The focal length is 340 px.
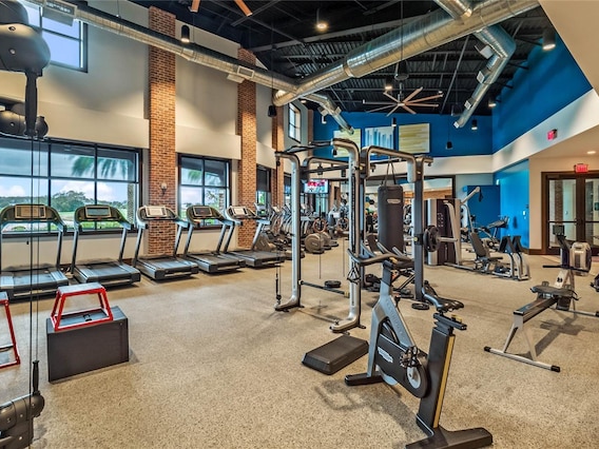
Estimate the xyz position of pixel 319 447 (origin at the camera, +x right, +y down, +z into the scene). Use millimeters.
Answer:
(118, 1333, 2054)

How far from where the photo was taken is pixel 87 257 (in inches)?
302

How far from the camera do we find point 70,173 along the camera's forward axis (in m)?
7.59

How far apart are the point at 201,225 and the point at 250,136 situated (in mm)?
3172

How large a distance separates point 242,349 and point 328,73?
6.83m

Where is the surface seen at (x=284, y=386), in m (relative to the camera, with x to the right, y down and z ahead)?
(-0.12, 1.30, 2.77)

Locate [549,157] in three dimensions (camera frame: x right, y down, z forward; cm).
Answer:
(713, -191, 969)

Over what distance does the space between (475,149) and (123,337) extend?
48.4 feet

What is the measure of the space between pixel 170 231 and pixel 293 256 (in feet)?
17.0

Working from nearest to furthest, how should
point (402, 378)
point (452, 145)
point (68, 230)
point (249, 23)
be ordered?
point (402, 378) → point (68, 230) → point (249, 23) → point (452, 145)

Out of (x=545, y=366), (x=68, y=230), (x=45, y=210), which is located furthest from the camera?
(x=68, y=230)

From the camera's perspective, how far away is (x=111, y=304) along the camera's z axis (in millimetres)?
5098

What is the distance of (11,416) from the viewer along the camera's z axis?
1768 mm

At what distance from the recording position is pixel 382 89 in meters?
12.6

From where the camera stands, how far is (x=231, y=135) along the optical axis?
10057 millimetres

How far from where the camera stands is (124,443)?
212cm

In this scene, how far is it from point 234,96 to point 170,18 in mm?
2568

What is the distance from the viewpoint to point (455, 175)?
14.4m

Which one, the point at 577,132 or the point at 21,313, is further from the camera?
the point at 577,132

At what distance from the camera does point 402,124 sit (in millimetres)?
15223

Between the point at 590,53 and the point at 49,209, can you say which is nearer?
the point at 590,53

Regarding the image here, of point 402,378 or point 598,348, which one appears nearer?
point 402,378

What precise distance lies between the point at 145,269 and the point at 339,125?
11562mm
